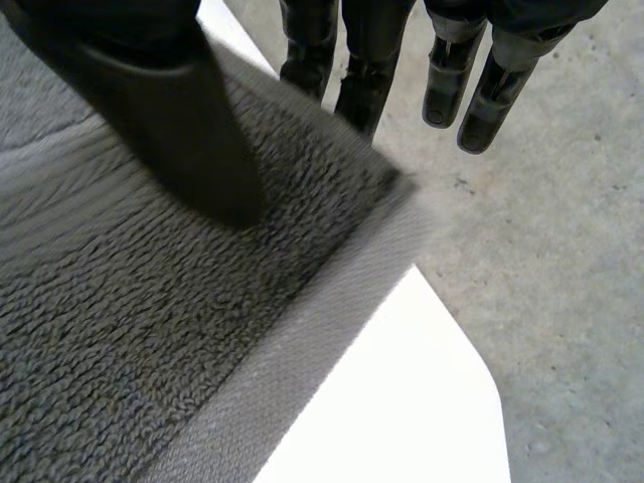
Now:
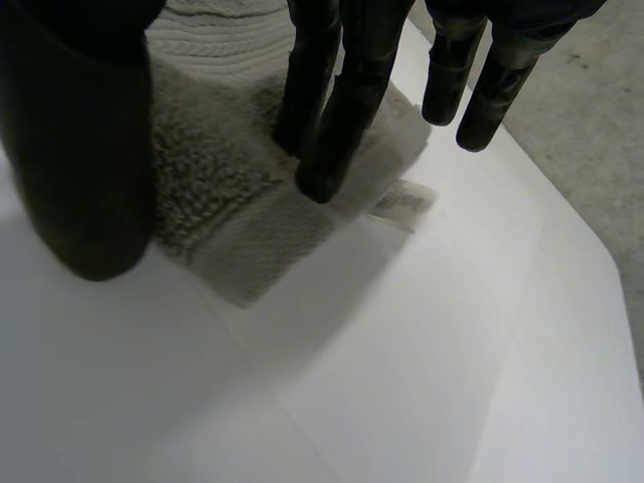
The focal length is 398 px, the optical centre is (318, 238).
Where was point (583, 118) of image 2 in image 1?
[470, 241]
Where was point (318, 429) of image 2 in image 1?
out of view
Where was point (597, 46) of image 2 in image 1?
[482, 176]
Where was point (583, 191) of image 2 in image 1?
[469, 312]
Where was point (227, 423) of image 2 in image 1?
out of view
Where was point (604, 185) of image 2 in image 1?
[488, 308]
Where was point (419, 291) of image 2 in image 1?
out of view
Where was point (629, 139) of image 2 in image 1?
[510, 267]
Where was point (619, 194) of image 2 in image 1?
[501, 319]
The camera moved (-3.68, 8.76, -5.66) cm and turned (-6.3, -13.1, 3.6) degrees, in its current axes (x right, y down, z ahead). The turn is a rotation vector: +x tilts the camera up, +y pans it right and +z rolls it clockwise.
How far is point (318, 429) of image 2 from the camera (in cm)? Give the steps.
Match in image 1: out of view, so can't triangulate
Depth by eye: about 13.9 cm
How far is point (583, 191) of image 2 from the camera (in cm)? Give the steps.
Match in image 1: (469, 312)
Lens distortion: small
Corrected for the turn = (469, 312) rotated by (6.3, 13.1, -3.6) degrees = (586, 260)
Disparity in y = 260 - 191 = 69 px
Pixels from centre = 260 - 238 = 22 px
Depth = (focal length * move down - pixels from centre * move ahead) / disparity = (398 * 8.76 - 22 * (-5.66)) / 69 = (3486.48 - (-124.52)) / 69 = 3611 / 69 = 52.3 cm
